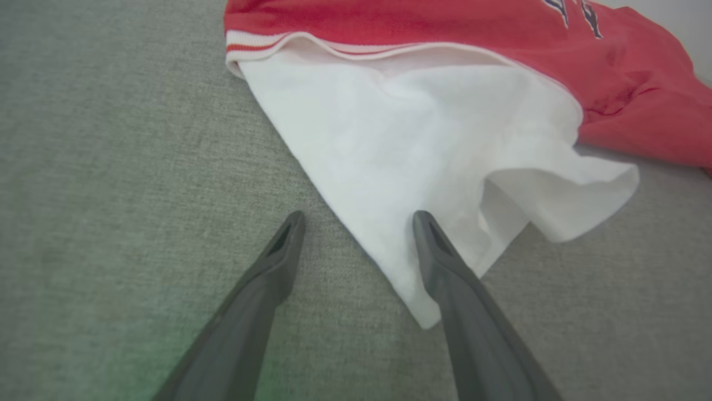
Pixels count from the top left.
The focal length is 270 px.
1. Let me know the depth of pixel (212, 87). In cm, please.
11.6 cm.
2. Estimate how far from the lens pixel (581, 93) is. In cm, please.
14.0 cm.
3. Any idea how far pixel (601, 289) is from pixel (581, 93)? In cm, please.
10.2 cm.
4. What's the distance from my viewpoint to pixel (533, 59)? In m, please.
0.123 m.
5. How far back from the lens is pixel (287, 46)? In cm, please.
11.4 cm.
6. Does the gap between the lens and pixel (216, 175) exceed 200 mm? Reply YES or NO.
NO.
